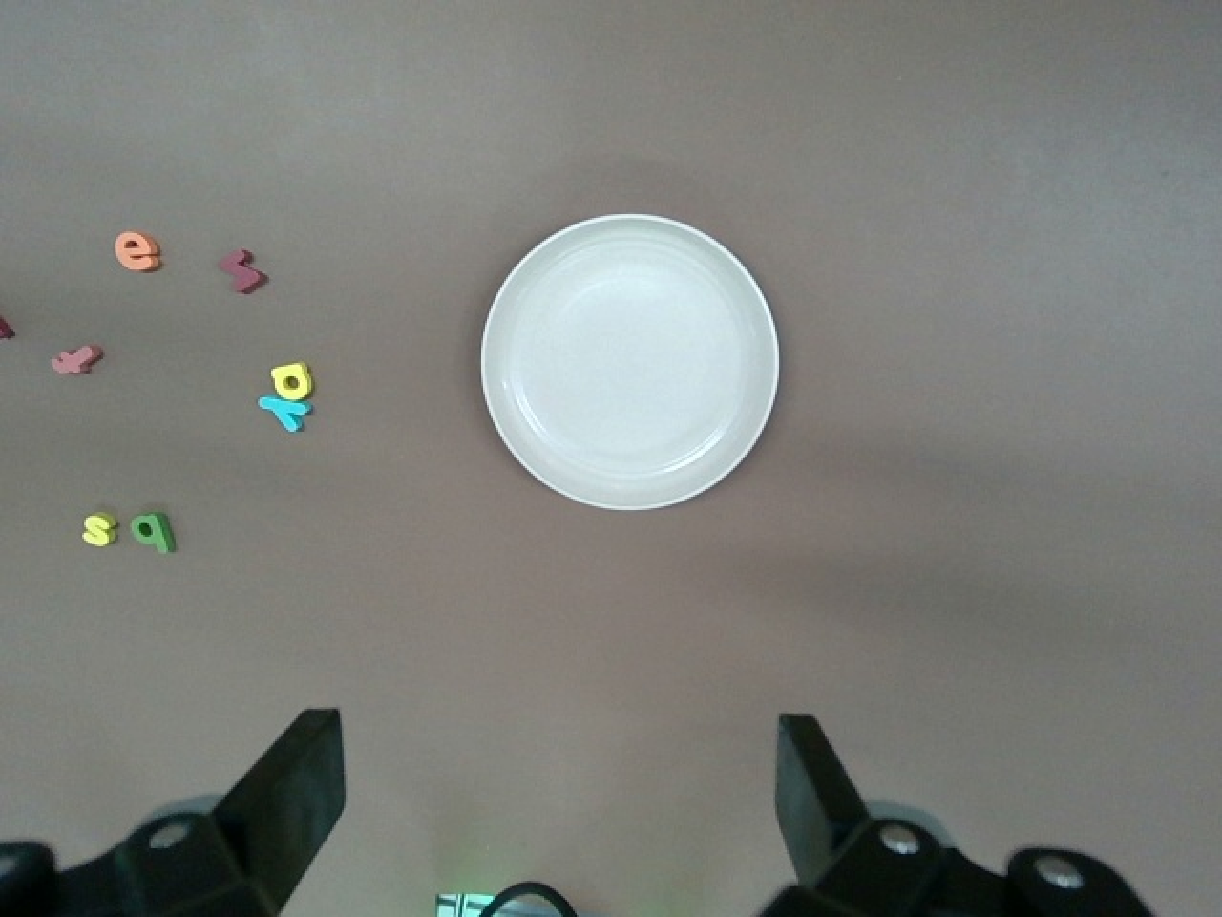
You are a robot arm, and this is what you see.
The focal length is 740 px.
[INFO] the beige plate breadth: 20.0 centimeters.
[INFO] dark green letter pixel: (153, 532)
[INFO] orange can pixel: Can't see any orange can.
